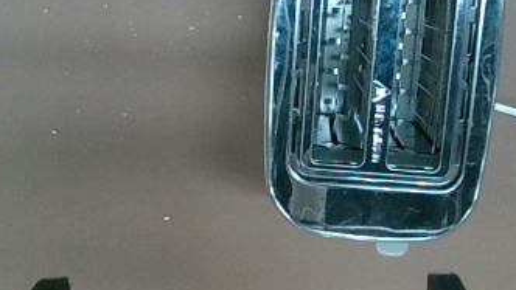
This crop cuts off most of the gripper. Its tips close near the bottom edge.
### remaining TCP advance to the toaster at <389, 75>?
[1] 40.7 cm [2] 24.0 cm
2

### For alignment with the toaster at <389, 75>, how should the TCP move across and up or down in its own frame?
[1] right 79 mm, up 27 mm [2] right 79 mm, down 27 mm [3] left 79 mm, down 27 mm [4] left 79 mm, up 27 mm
1

